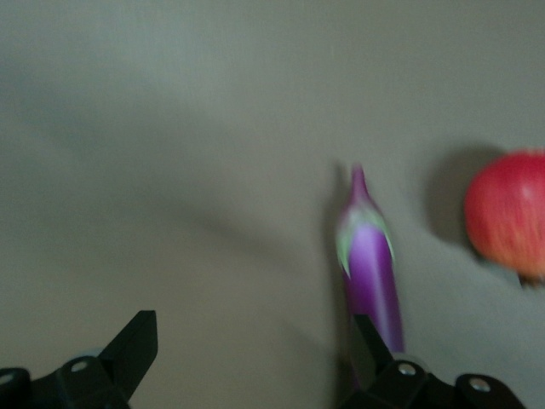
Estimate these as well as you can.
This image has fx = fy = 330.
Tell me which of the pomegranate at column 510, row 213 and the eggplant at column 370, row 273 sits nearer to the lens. the pomegranate
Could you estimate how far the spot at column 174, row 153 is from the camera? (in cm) 26 centimetres
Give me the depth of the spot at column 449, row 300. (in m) 0.25 metres
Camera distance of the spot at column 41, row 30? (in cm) 26 centimetres
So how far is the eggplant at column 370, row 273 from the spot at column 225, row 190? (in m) 0.12 metres
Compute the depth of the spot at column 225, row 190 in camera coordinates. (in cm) 26 centimetres
